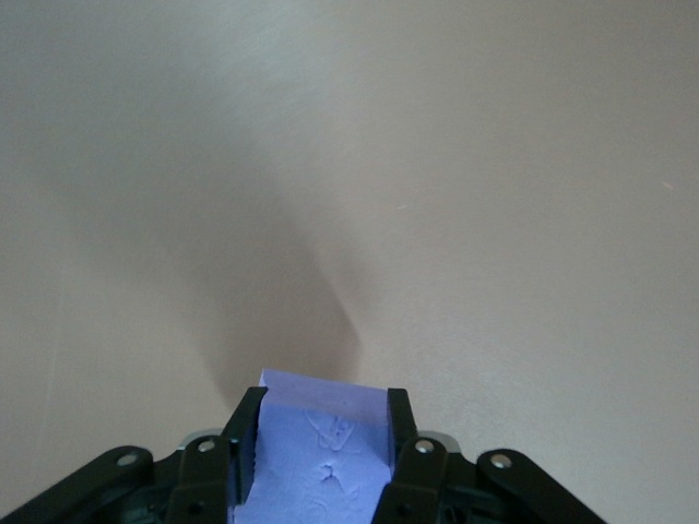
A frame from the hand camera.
the surface at [660, 28] or the purple block at [318, 452] farther away = surface at [660, 28]
the surface at [252, 483] or the surface at [161, 385] farther away = surface at [161, 385]
depth reading for the surface at [338, 310] (centimeters) = 23.7
range to the surface at [682, 75] (centimeters) = 23.4
real distance the purple block at [318, 452] to the surface at [252, 483] (centimeters) = 2.4
3D distance between the surface at [635, 67] and the surface at [338, 310] (centimeters) = 21.4
camera range to the surface at [635, 67] (centimeters) = 23.4
camera range to the surface at [332, 74] (centimeters) = 23.3
